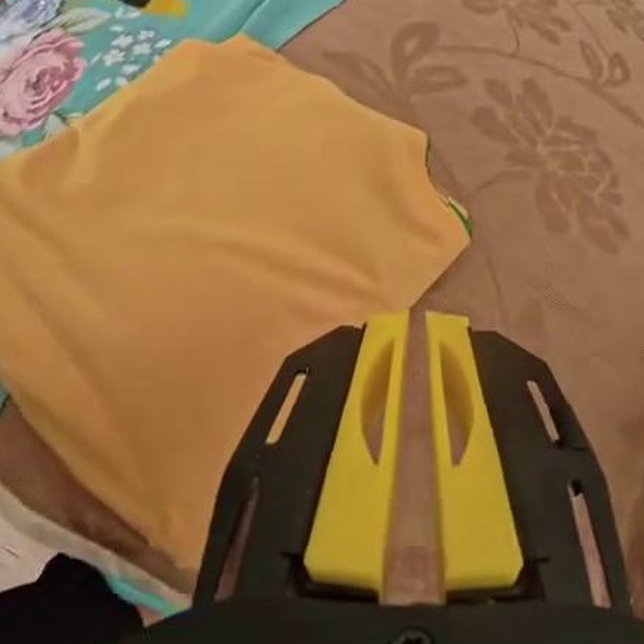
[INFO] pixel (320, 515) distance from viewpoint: 68 mm
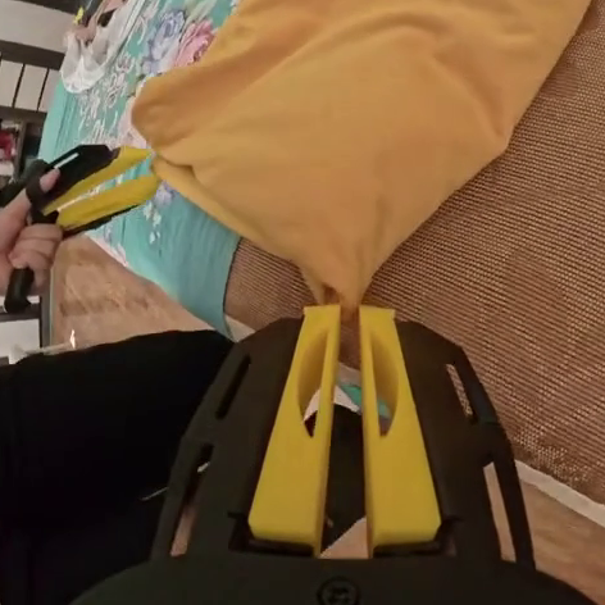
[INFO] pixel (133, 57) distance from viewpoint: 473 mm
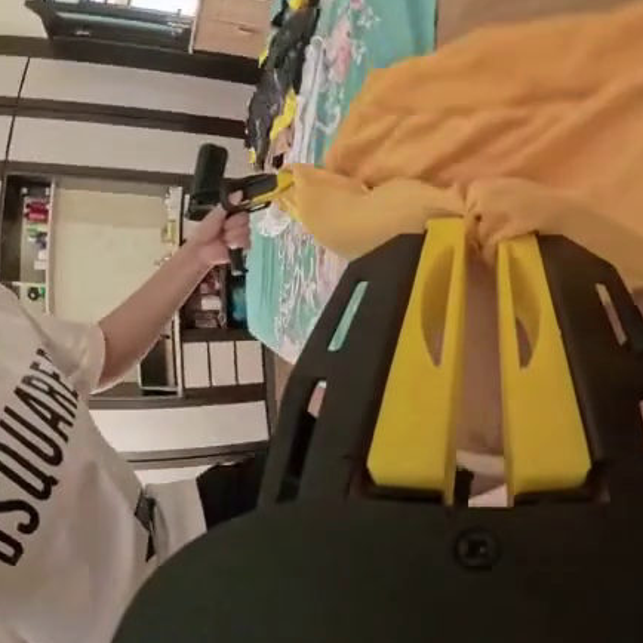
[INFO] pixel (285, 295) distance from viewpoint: 916 mm
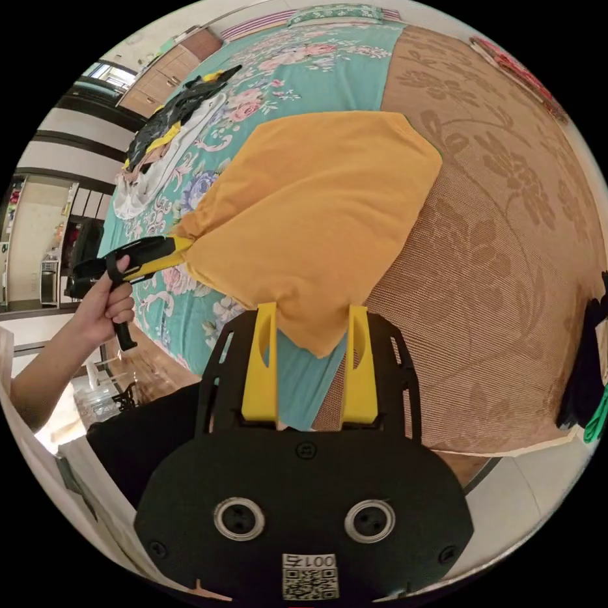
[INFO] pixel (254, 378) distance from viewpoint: 72 mm
